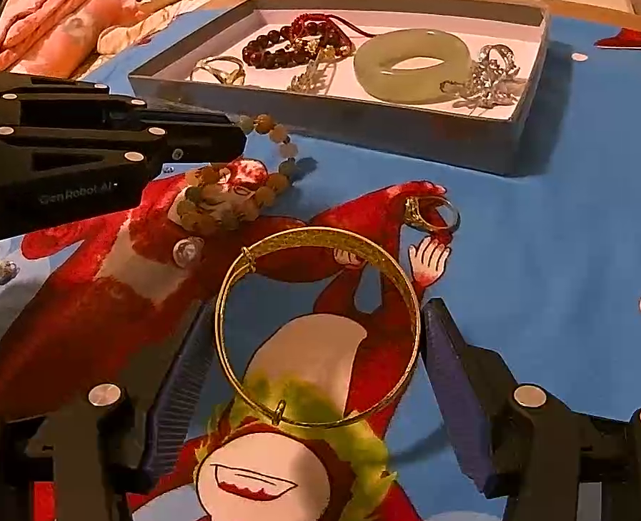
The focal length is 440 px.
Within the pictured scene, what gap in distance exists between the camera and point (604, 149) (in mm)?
195

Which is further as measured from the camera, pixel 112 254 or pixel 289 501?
pixel 112 254

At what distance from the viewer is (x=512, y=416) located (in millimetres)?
75

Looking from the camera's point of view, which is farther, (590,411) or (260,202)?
(260,202)

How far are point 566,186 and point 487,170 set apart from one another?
4.1cm

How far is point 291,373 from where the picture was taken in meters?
0.157

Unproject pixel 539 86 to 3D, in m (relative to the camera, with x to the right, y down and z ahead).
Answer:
(0.143, -0.108, 0.242)

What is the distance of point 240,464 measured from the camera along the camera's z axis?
0.450ft

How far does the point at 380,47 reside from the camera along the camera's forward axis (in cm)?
28.3

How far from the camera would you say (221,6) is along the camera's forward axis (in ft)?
1.650

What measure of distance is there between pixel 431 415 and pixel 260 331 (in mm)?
74

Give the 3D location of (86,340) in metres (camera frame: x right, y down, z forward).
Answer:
(-0.108, 0.040, 0.183)

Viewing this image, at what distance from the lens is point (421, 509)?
116mm

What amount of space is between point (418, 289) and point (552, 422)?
4.05 inches

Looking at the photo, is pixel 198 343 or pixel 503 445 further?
pixel 198 343

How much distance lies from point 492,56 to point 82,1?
1.281m

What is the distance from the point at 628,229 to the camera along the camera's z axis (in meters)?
0.162

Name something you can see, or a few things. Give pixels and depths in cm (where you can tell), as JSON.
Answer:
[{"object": "gold bangle", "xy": [320, 233]}, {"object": "beads", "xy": [266, 131], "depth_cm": 24.0}]
